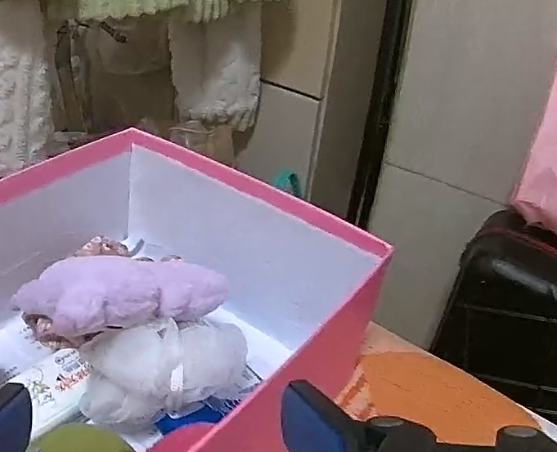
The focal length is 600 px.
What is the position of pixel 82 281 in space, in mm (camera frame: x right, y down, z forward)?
(-96, 27, 287)

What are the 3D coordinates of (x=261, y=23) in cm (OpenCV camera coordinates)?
(-2.3, -40.3, 117.2)

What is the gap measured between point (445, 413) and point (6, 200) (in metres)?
0.318

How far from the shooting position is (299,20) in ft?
3.829

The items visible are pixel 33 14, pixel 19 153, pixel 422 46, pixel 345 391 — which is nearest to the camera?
pixel 345 391

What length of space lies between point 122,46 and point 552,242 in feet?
3.203

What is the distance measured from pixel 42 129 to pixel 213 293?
0.691 metres

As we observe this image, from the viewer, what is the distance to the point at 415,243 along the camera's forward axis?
1.125 m

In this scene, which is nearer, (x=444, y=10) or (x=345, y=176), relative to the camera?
(x=444, y=10)

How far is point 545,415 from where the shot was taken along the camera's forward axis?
2.785ft

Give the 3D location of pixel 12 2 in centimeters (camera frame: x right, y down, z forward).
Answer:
(-36.7, -32.9, 77.4)

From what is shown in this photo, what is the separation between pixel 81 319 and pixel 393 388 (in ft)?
0.749

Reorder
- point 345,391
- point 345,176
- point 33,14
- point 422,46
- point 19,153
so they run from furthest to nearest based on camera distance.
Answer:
point 345,176 → point 422,46 → point 19,153 → point 33,14 → point 345,391

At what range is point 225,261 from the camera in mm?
418

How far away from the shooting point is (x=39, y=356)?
36.6 centimetres

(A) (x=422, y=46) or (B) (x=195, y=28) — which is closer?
(A) (x=422, y=46)

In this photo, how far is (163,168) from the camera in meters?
0.419

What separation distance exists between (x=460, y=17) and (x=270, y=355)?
736 mm

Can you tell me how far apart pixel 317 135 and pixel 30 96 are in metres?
0.602

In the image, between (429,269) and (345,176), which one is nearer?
(429,269)

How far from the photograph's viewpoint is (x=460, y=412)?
15.55 inches

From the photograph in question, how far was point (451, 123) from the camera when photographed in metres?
1.004

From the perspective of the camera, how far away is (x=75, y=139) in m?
1.158
